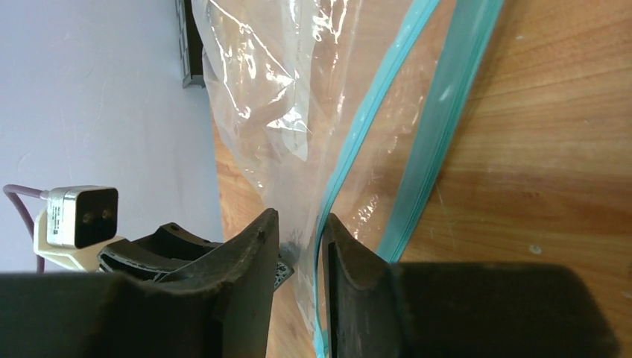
**Question:** Find the real distance, not the image one, between the spot at pixel (213, 194) and the spot at pixel (296, 306).
**Answer:** 415 mm.

**Question:** What's the range from the camera to the spot at pixel (213, 194)?
**Answer:** 641 mm.

**Question:** What's the distance from my viewpoint to the spot at pixel (151, 236)?
**Answer:** 264 mm.

**Question:** Checking: how far is the spot at pixel (296, 306) from my camera right now?
**Answer:** 279 mm.

**Question:** Estimate the camera's range to the spot at pixel (274, 233).
**Answer:** 131 mm.

**Question:** How far off is the spot at pixel (48, 168) from the spot at pixel (513, 145)?
**Answer:** 658 mm.

**Question:** From this vantage point, how far off is the spot at pixel (513, 145)?
**Answer:** 95 mm.

**Question:** Let me know the depth of the spot at pixel (612, 60).
**Answer:** 73 mm.

